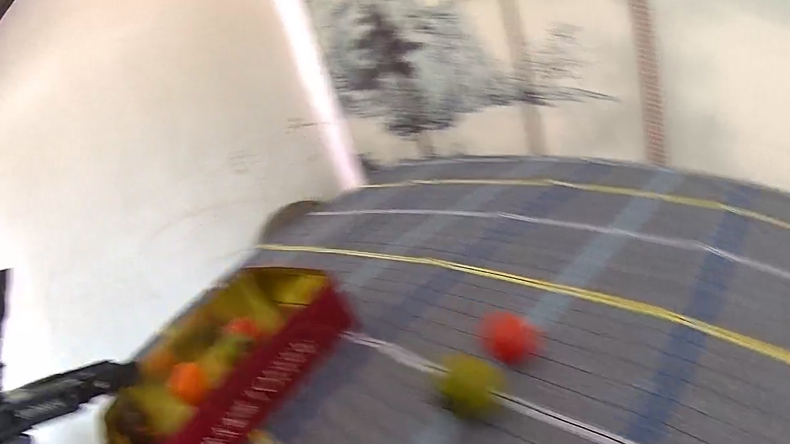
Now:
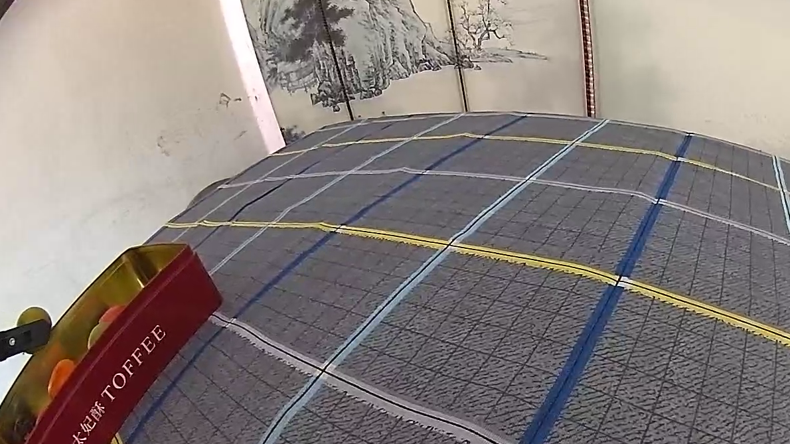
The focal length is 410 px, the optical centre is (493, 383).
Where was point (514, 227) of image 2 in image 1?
[604, 273]
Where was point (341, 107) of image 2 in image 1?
[415, 136]
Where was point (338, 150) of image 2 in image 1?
[428, 187]
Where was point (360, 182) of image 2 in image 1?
[460, 223]
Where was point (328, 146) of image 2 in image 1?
[417, 182]
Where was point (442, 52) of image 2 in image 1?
[510, 87]
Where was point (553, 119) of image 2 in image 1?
[623, 167]
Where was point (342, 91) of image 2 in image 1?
[414, 121]
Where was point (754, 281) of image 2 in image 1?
out of view
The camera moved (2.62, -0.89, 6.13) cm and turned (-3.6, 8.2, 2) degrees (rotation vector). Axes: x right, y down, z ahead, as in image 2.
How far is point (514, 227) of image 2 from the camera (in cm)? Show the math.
Match in image 1: (604, 273)
Lens distortion: too large to triangulate
Depth by eye: about 24.4 cm
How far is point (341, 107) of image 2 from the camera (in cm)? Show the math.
Match in image 1: (415, 136)
Lens distortion: too large to triangulate
Depth by eye: about 116.2 cm
